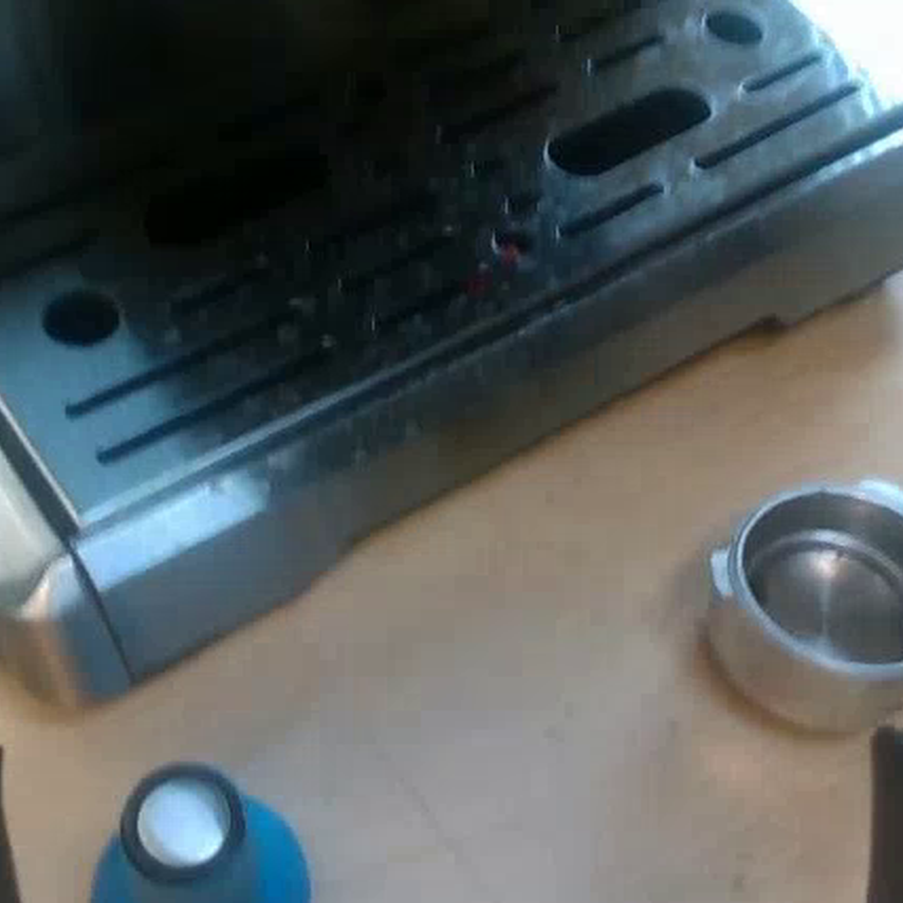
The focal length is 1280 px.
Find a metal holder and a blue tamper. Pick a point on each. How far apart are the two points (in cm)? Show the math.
Metal holder: pixel (840, 618), depth ≈ 34.6 cm
Blue tamper: pixel (201, 893), depth ≈ 25.2 cm
Offset in the image plane ≈ 16.4 cm
Depth offset = 34.6 − 25.2 = 9.4 cm
Straight-line distance = √(offset in the image plane² + depth offset²) = √(16.4² + 9.4²) = 18.9 cm
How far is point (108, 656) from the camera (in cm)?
30.9
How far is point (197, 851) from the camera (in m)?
0.248
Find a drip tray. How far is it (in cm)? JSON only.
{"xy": [240, 337], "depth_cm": 32.5}
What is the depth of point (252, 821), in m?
0.307
